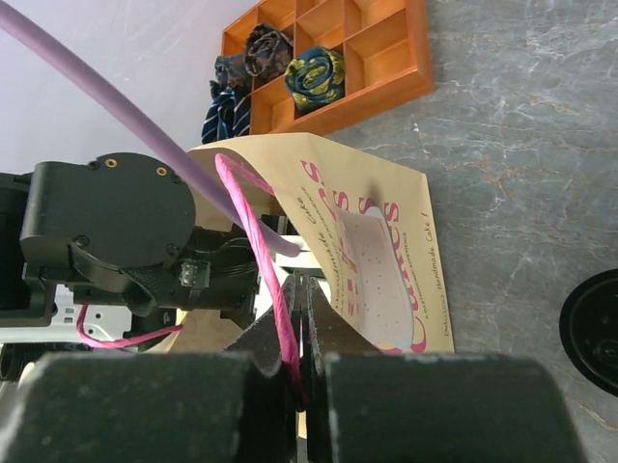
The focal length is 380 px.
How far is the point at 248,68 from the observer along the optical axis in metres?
0.554

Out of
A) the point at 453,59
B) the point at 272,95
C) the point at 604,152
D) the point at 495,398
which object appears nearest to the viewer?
the point at 495,398

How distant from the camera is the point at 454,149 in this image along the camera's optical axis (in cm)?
40.2

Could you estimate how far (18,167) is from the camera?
1.952ft

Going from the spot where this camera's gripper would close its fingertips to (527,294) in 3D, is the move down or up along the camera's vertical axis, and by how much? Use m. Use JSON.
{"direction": "down", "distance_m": 0.034}

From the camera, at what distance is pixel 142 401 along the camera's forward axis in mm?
32

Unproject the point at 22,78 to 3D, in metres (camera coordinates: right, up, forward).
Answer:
(-0.416, 0.225, 0.547)

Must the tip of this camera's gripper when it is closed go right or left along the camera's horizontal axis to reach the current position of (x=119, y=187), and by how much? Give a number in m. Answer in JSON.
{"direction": "left", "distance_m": 0.082}

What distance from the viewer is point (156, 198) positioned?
17.4 cm

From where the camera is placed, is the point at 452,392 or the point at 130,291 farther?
the point at 130,291

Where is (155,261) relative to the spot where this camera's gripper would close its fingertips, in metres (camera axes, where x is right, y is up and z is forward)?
(-0.065, 0.008, 0.017)

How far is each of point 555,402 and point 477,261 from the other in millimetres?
361

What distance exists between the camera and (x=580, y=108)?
33.5 cm

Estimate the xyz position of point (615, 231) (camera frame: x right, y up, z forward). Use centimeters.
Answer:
(24.8, 0.0, 30.1)

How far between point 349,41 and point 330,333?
0.468m

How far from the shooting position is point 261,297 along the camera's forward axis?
24.1cm

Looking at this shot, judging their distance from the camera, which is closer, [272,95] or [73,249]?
[73,249]

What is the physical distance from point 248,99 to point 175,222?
439mm

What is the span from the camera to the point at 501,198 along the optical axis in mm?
361

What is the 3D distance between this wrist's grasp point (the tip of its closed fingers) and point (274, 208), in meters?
0.116

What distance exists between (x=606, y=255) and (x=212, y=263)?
1.009 feet

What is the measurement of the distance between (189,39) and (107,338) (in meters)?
0.513

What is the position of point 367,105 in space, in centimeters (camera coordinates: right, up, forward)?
(7.3, 15.4, 45.8)

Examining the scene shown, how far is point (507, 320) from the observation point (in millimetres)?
336

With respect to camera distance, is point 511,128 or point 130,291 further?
point 511,128

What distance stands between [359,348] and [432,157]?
376 mm

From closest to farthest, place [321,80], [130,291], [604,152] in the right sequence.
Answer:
[130,291]
[604,152]
[321,80]
